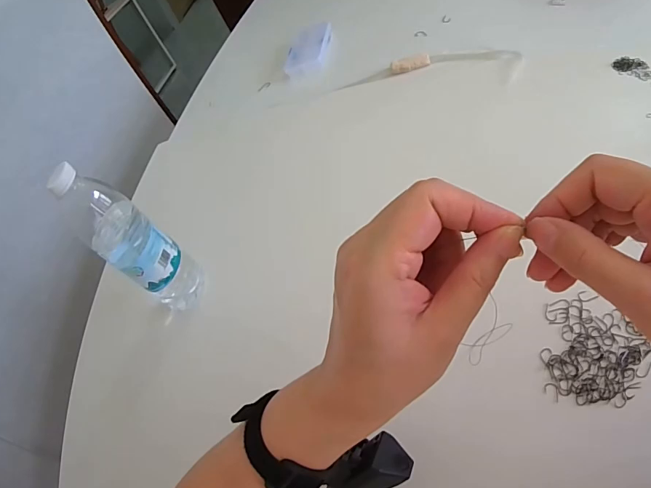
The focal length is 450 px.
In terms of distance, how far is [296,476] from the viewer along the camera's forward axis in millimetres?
233

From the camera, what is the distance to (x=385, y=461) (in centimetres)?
25.2

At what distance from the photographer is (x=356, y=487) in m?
0.260

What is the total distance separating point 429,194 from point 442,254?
3.9 cm

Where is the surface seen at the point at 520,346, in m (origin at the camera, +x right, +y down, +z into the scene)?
(0.146, 0.081, 0.312)

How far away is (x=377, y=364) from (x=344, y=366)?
21 mm

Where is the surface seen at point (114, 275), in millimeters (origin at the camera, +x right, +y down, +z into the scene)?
(-310, 46, 593)

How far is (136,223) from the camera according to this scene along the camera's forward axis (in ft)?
1.340

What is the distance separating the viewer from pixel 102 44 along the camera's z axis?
3.435 feet

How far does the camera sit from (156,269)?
0.436 m

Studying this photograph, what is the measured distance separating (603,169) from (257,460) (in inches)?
9.37

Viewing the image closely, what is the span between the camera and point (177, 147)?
685 mm

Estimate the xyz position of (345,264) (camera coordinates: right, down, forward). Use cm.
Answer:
(0.9, 0.9, 19.1)

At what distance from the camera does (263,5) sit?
35.61 inches

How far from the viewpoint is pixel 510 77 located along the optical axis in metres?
0.471
